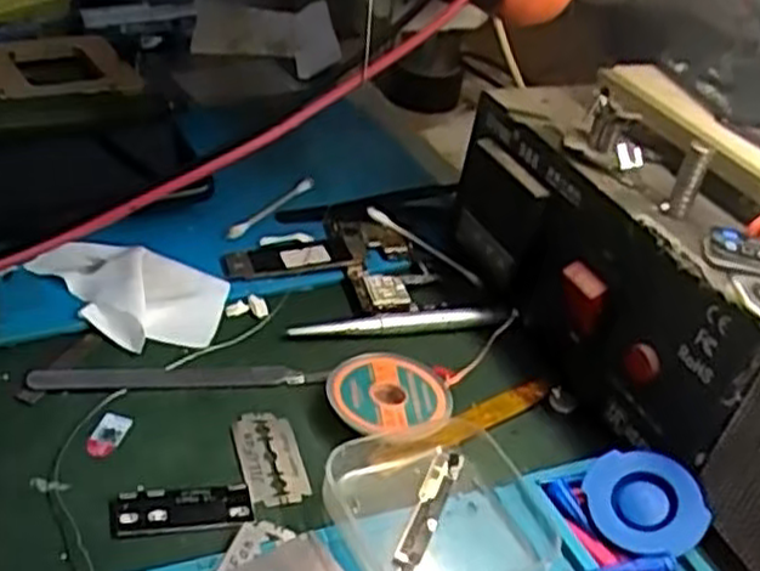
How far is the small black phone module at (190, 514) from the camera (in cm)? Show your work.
Opposite edges: (109, 517), (251, 502)
True size ~ 4.6 cm
Size in the image = sqrt((251 - 109)**2 + (517 - 502)**2) = 143 px
Focal length ~ 870 px
Depth = focal length * true size / size in the image = 870 * 4.6 / 143 = 28.0 cm
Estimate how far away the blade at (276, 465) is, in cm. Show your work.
Opposite edges: (254, 412), (285, 506)
True size ~ 3.4 cm
Size in the image = sqrt((285 - 254)**2 + (506 - 412)**2) = 99 px
Depth = focal length * true size / size in the image = 870 * 3.4 / 99 = 29.9 cm
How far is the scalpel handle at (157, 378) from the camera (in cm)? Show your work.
Opposite edges: (24, 380), (327, 376)
True size ~ 11.5 cm
Size in the image = sqrt((327 - 24)**2 + (380 - 376)**2) = 303 px
Depth = focal length * true size / size in the image = 870 * 11.5 / 303 = 33.0 cm
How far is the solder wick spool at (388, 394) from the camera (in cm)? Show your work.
Opposite edges: (326, 399), (447, 385)
True size ~ 4.5 cm
Size in the image = sqrt((447 - 326)**2 + (399 - 385)**2) = 122 px
Depth = focal length * true size / size in the image = 870 * 4.5 / 122 = 32.1 cm
